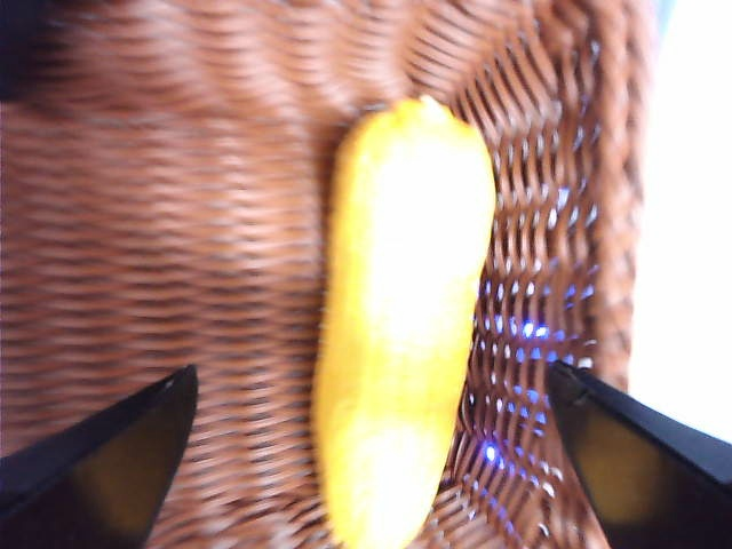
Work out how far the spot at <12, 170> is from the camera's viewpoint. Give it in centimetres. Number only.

17.5

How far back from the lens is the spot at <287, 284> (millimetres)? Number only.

203

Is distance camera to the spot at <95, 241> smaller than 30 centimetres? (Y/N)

Y

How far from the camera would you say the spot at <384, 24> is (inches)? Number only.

7.1

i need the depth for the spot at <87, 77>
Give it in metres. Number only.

0.171

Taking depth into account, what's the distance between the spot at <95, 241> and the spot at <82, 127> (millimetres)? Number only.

41

